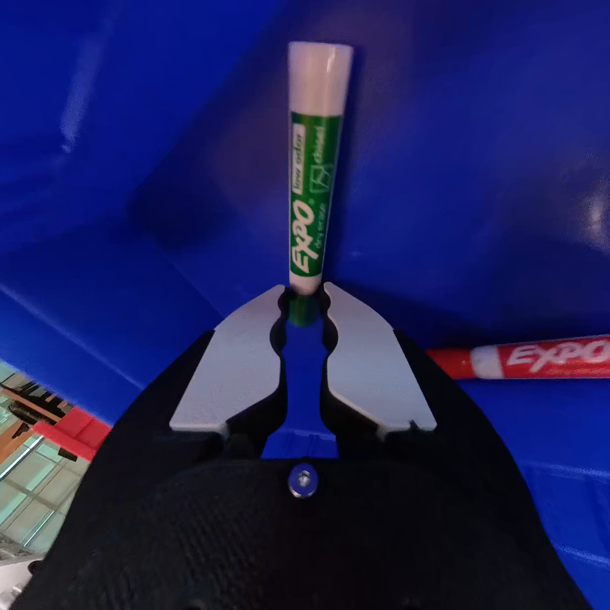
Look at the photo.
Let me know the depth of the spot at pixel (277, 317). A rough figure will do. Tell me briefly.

Roughly 10 cm from the viewpoint.

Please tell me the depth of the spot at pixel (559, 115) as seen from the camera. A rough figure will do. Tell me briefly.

It's 7 cm away.

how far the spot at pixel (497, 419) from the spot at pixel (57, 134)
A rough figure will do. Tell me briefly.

It comes to 21 cm.

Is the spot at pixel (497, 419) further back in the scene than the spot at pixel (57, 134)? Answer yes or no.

Yes.

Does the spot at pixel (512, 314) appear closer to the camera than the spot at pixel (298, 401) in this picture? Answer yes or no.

Yes.

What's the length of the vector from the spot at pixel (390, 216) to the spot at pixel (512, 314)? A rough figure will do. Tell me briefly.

Close to 7 cm.

